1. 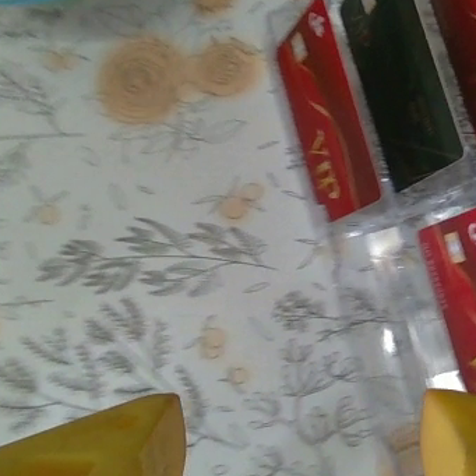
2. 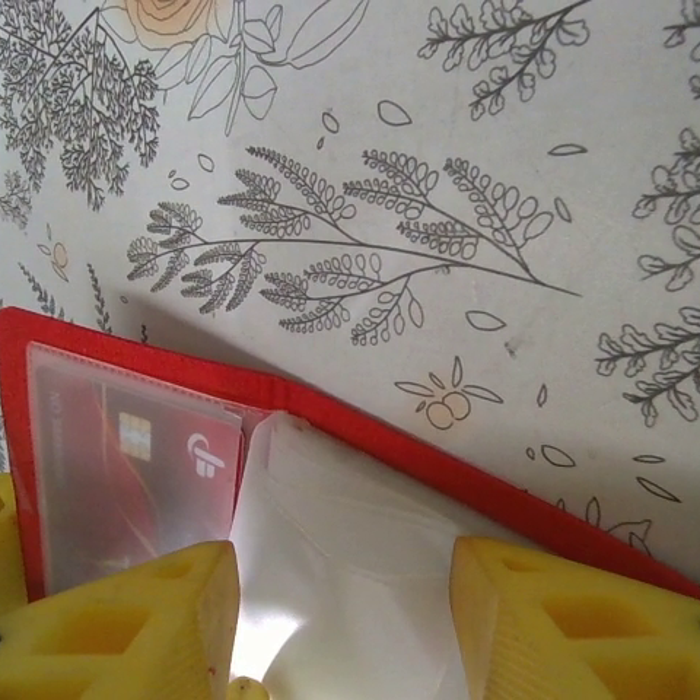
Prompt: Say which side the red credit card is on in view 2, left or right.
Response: left

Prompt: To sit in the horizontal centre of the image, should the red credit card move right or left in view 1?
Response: left

